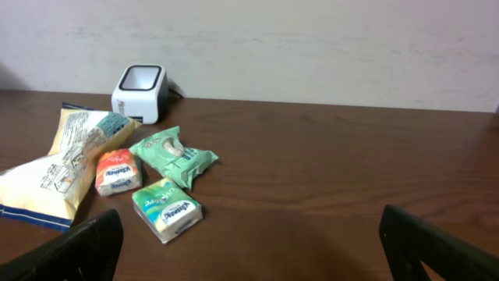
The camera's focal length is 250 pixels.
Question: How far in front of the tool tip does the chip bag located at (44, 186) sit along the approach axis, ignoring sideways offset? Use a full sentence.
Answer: The chip bag located at (44, 186) lies ahead of the gripper tips, along the gripper axis, by 6 inches.

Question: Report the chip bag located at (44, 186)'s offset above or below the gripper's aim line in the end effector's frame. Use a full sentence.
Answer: For the arm to point straight at the chip bag located at (44, 186), its up/down shift in the tool frame is 4 inches down.

